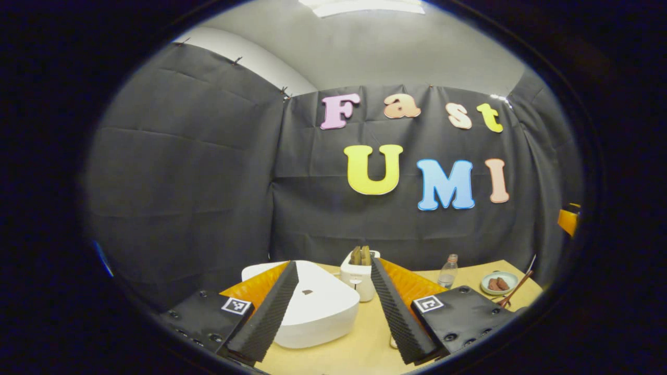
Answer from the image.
From the camera's point of view, which is nearer: the white toaster at pixel <358, 273> or the spot at <298, 78>? Answer in a sentence. Of the white toaster at pixel <358, 273> and the spot at <298, 78>, the camera is closer to the white toaster at pixel <358, 273>.
From the camera's point of view, which is nearer: the spot at <432, 115> or the spot at <334, 80>? Answer in a sentence. Of the spot at <432, 115> and the spot at <334, 80>, the camera is closer to the spot at <432, 115>.
From the camera's point of view, which is nearer: the spot at <470, 189> or the spot at <297, 161>? Answer in a sentence. Of the spot at <470, 189> and the spot at <297, 161>, the camera is closer to the spot at <470, 189>.
distance from the spot at <297, 161> to the white toaster at pixel <358, 273>? Round it. Answer in a sentence. From the spot at <297, 161> to the white toaster at pixel <358, 273> it is 88 centimeters.
How far are the spot at <432, 115> and the spot at <470, 189> from each other? Round it. Answer in a sentence. The Euclidean distance from the spot at <432, 115> to the spot at <470, 189> measures 58 centimeters.
What distance separates the spot at <273, 192> from the spot at <334, 80>? Round it. Answer in a sentence. The distance separating the spot at <273, 192> and the spot at <334, 80> is roughly 263 centimeters.
Estimate how far from the lens the spot at <343, 165> is. Round it. Answer in a sentence. The estimated depth of the spot at <343, 165> from the camera is 99 centimeters.
Depth to the spot at <273, 192>, please. Round it. Answer in a sentence. The spot at <273, 192> appears at a camera distance of 111 centimeters.
